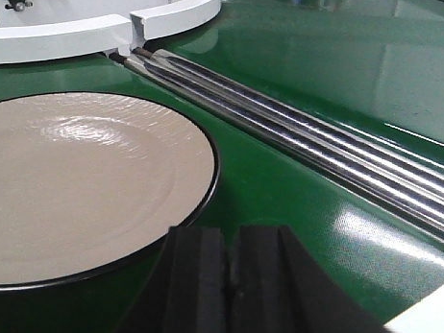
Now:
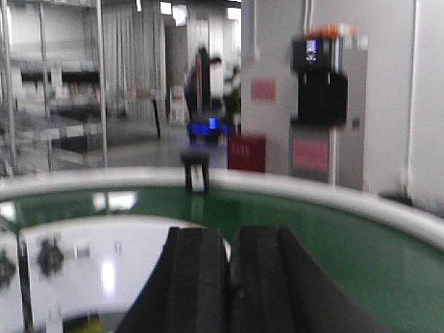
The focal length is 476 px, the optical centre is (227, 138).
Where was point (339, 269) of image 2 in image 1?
[332, 3]
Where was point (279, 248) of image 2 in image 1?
on the gripper
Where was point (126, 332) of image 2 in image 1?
on the gripper
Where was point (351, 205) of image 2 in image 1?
out of view
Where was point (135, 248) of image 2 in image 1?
out of view
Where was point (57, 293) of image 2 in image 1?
[27, 25]
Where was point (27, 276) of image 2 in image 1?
out of view
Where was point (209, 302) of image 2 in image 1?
on the gripper
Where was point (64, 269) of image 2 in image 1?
out of view
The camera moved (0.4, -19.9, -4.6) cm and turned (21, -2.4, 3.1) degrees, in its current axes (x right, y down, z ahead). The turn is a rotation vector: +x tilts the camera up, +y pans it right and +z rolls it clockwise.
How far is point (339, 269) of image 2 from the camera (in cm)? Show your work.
Same point in image 1: (332, 3)
Lens distortion: small
Without the rotation = (332, 3) rotated by (-21, 2.4, -3.1) degrees = (346, 175)
Shift in y = 175 - 269 = -94 px
Pixels from centre = 175 - 138 = 37 px
Depth = (focal length × move down - pixels from centre × move ahead) / shift = (476 × (-19.9) - 37 × (-4.6)) / (-94) = (-9472.4 - (-170.2)) / (-94) = -9302.2 / (-94) = 99.0 cm
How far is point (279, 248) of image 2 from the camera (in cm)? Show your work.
Same point in image 1: it moves with the camera, so can't triangulate
Depth by eye ≈ 10.5 cm
